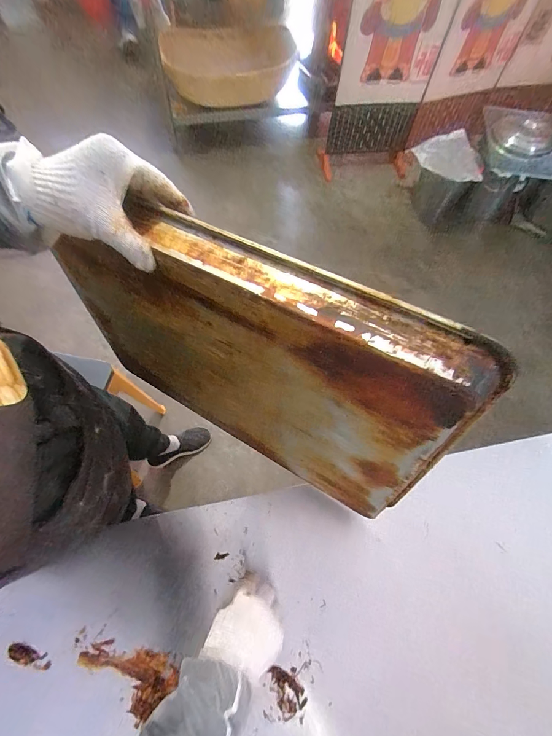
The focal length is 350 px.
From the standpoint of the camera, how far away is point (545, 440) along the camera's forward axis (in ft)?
2.286

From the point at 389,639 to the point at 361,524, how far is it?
0.176 meters

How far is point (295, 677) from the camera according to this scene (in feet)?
1.652

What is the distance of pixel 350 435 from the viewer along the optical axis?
389mm

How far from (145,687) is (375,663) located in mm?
358

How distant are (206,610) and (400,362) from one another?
1.730 feet

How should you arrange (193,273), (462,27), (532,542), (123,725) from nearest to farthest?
(193,273) → (123,725) → (532,542) → (462,27)

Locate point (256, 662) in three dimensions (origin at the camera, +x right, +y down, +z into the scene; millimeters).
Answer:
(-25, 388, 424)

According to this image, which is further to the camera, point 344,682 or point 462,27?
point 462,27

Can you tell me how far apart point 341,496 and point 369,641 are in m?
0.241

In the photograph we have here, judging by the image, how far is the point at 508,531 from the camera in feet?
2.021

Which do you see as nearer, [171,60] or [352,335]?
[352,335]

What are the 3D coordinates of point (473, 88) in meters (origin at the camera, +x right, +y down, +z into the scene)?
(1.093, -1.525, 2.119)

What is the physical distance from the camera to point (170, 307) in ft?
1.387

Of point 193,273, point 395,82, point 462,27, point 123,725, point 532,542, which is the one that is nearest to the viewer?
point 193,273

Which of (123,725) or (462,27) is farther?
(462,27)

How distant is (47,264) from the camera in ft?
5.459

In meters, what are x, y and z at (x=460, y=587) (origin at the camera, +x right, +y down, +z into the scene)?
(0.313, 0.372, 0.564)

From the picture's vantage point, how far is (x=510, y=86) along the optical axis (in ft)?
6.916

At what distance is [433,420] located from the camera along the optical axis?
29.5cm

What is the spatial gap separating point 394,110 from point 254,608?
2686 millimetres

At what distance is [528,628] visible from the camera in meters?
0.559

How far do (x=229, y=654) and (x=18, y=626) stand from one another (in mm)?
361
